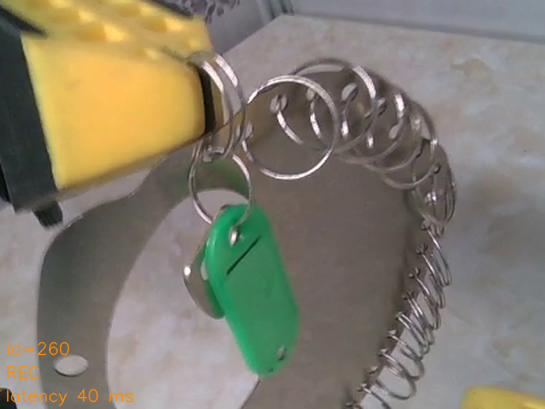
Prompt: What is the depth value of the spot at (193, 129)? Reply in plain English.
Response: That's 4.5 inches.

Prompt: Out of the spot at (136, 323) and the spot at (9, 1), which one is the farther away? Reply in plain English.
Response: The spot at (136, 323) is farther.

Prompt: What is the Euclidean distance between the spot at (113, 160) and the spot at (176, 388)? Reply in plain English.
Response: Estimated: 11.6 inches.

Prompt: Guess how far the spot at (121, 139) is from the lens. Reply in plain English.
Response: Somewhere near 4.4 inches.

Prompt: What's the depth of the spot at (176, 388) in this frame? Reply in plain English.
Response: Depth: 14.5 inches.

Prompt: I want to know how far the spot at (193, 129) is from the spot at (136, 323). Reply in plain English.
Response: It comes to 13.8 inches.

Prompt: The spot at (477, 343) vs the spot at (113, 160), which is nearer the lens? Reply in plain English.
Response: That's the spot at (113, 160).

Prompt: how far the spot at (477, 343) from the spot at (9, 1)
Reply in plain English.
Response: approx 12.3 inches

